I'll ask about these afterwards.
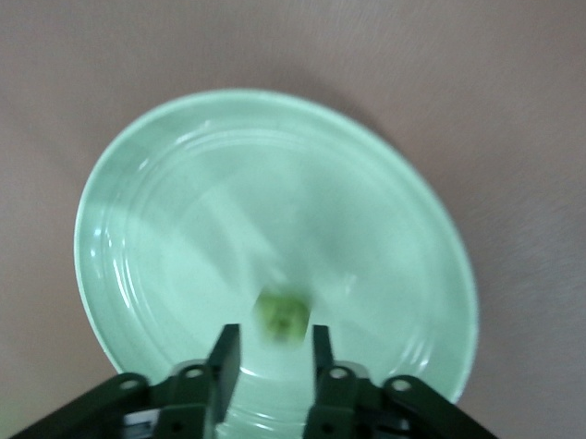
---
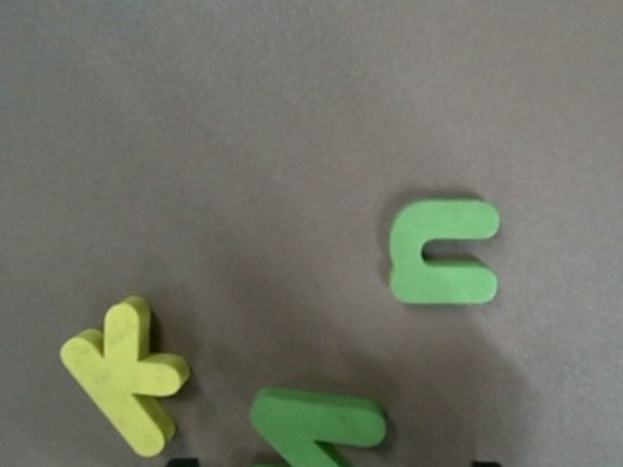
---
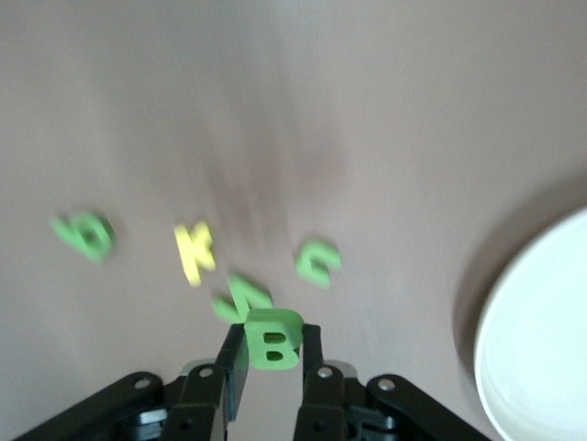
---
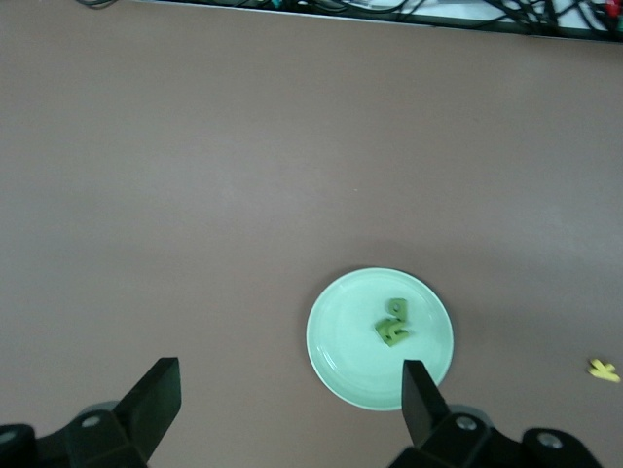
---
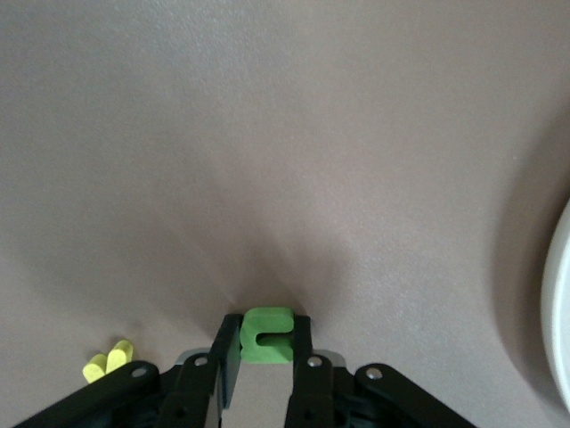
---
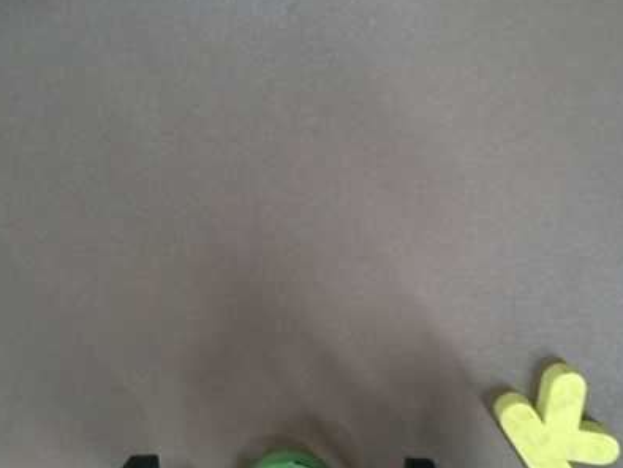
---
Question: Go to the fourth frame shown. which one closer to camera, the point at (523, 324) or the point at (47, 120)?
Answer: The point at (523, 324)

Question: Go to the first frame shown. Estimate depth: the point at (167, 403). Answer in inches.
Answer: 4.0 in

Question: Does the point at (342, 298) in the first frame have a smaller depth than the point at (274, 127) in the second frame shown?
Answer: No

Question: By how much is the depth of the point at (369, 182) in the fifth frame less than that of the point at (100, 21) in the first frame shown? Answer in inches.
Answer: 1.0 in

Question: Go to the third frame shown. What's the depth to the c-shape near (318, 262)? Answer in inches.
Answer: 9.2 in

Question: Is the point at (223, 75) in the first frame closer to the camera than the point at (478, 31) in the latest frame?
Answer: No

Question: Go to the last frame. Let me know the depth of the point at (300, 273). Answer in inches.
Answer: 6.0 in

